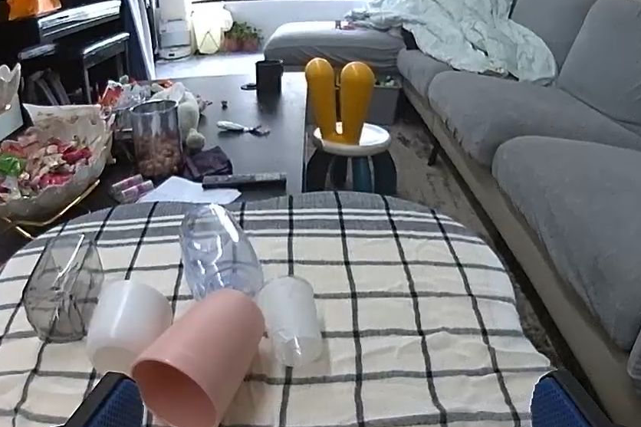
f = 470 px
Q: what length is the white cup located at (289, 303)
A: 7.5 centimeters
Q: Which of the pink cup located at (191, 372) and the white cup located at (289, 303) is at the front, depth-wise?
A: The pink cup
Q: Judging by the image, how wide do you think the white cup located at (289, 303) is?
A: 4.3 centimeters
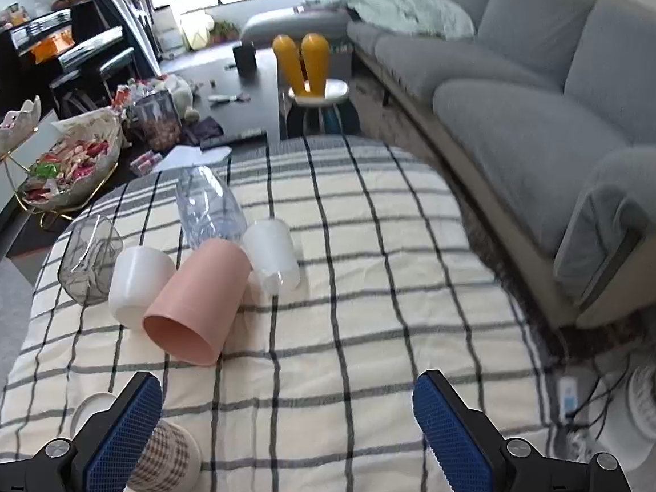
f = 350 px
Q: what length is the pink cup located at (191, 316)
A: 11.9 centimeters
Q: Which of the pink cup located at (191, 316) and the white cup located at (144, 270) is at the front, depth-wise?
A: The pink cup
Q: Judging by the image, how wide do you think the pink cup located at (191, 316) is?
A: 6.5 centimeters
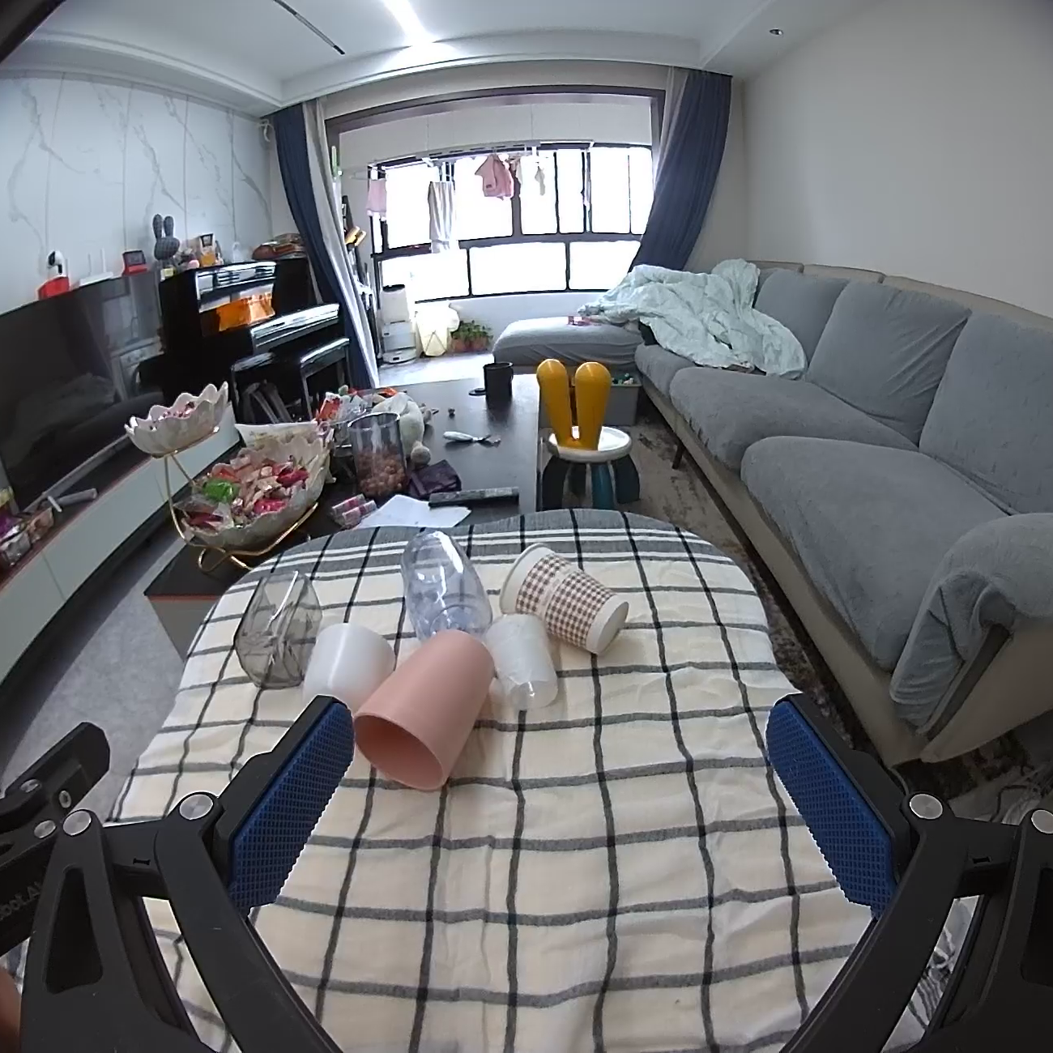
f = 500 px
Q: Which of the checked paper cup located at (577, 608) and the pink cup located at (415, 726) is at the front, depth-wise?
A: The pink cup
